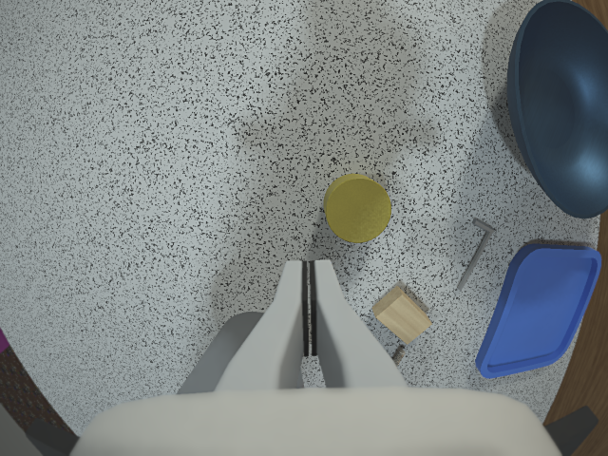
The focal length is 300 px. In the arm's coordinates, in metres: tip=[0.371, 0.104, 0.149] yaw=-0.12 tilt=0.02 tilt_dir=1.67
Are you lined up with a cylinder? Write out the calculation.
Cylinder: at (356, 208)
Spot straight below the gripper: (307, 228)
Error right in the picture ~ 0.028 m
Error up in the picture ~ 0.017 m
Picture right, in the arm's axes = (cos(yaw), sin(yaw)) = (cos(-0.12), sin(-0.12)) = (0.993, -0.120)
Picture up, in the arm's axes = (-sin(yaw), cos(yaw)) = (0.120, 0.993)
Move = error right * picture right + error up * picture up = 0.028 * (0.993, -0.120) + 0.017 * (0.120, 0.993) = (0.030, 0.014) m
Goal = tip + move = (0.371, 0.104) + (0.030, 0.014) = (0.401, 0.118) m
Distance to move = sqrt(0.030**2 + 0.014**2) = 0.033 m
Lined up (within 0.02 m)? 0.033 >= 0.02, so no
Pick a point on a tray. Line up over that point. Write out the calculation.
Tray: at (538, 308)
Spot straight below the gripper: (307, 228)
Error right in the picture ~ 0.213 m
Error up in the picture ~ -0.083 m
Picture right, in the arm's axes = (cos(yaw), sin(yaw)) = (cos(-0.12), sin(-0.12)) = (0.993, -0.120)
Picture up, in the arm's axes = (-sin(yaw), cos(yaw)) = (0.120, 0.993)
Move = error right * picture right + error up * picture up = 0.213 * (0.993, -0.120) + (-0.083) * (0.120, 0.993) = (0.202, -0.108) m
Goal = tip + move = (0.371, 0.104) + (0.202, -0.108) = (0.573, -0.004) m
Distance to move = sqrt(0.202**2 + (-0.108)**2) = 0.229 m
Lined up to begin with (within 0.02 m)? 0.229 >= 0.02, so no
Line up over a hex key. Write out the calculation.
Hex key: at (479, 251)
Spot straight below the gripper: (307, 228)
Error right in the picture ~ 0.126 m
Error up in the picture ~ -0.020 m
Picture right, in the arm's axes = (cos(yaw), sin(yaw)) = (cos(-0.12), sin(-0.12)) = (0.993, -0.120)
Picture up, in the arm's axes = (-sin(yaw), cos(yaw)) = (0.120, 0.993)
Move = error right * picture right + error up * picture up = 0.126 * (0.993, -0.120) + (-0.020) * (0.120, 0.993) = (0.123, -0.035) m
Goal = tip + move = (0.371, 0.104) + (0.123, -0.035) = (0.494, 0.069) m
Distance to move = sqrt(0.123**2 + (-0.035)**2) = 0.128 m
Lined up to begin with (within 0.02 m)? 0.128 >= 0.02, so no
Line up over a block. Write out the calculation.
Block: at (401, 315)
Spot straight below the gripper: (307, 228)
Error right in the picture ~ 0.064 m
Error up in the picture ~ -0.062 m
Picture right, in the arm's axes = (cos(yaw), sin(yaw)) = (cos(-0.12), sin(-0.12)) = (0.993, -0.120)
Picture up, in the arm's axes = (-sin(yaw), cos(yaw)) = (0.120, 0.993)
Move = error right * picture right + error up * picture up = 0.064 * (0.993, -0.120) + (-0.062) * (0.120, 0.993) = (0.056, -0.069) m
Goal = tip + move = (0.371, 0.104) + (0.056, -0.069) = (0.427, 0.035) m
Distance to move = sqrt(0.056**2 + (-0.069)**2) = 0.089 m
Lined up to begin with (within 0.02 m)? 0.089 >= 0.02, so no
